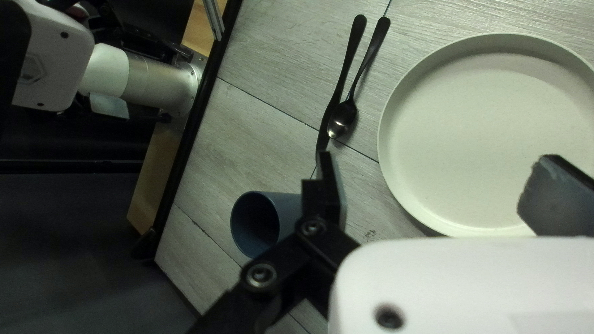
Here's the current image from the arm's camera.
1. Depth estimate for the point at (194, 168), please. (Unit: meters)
0.745 meters
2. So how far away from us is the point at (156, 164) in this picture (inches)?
32.6 inches
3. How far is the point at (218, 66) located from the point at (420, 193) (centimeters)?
47.8 centimeters
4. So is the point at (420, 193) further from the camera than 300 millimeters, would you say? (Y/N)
Y
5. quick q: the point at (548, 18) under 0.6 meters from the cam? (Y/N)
Y
